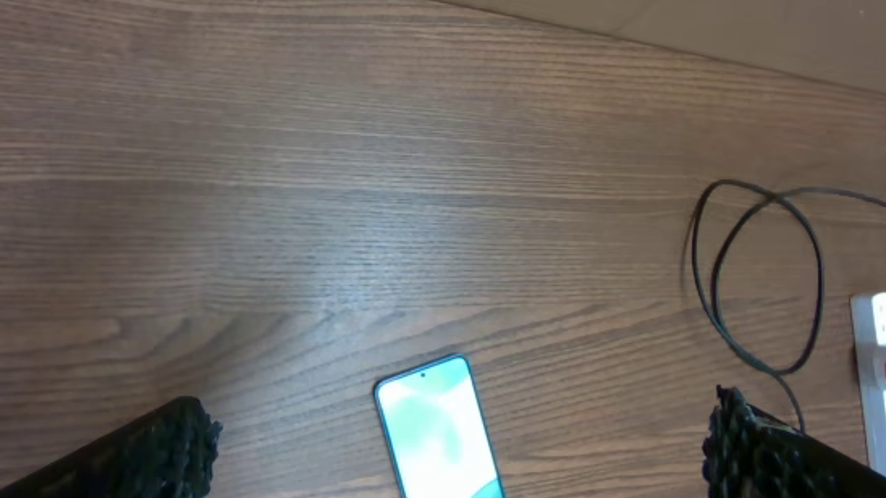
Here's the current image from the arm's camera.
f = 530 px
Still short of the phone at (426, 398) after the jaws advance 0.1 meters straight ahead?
Yes.
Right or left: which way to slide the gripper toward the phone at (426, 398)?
left
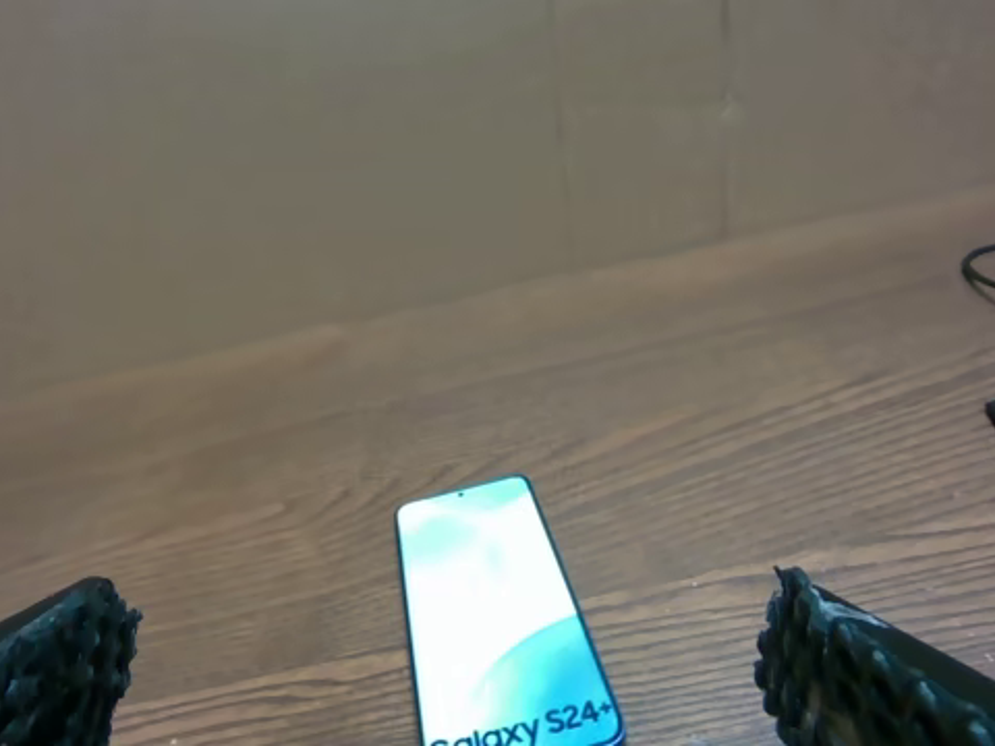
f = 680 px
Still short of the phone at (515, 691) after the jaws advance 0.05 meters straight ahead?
Yes.
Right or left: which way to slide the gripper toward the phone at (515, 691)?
right
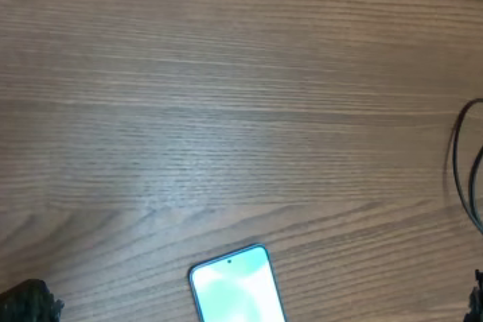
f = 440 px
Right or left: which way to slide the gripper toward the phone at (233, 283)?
left
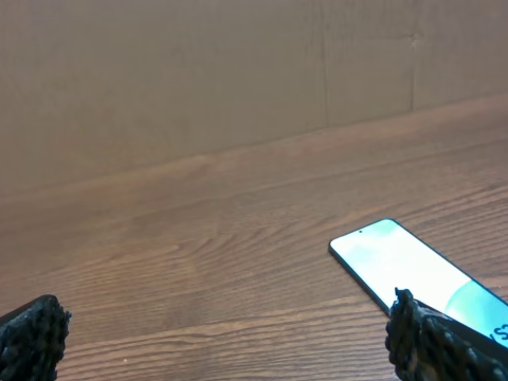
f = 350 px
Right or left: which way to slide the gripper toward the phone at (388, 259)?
right
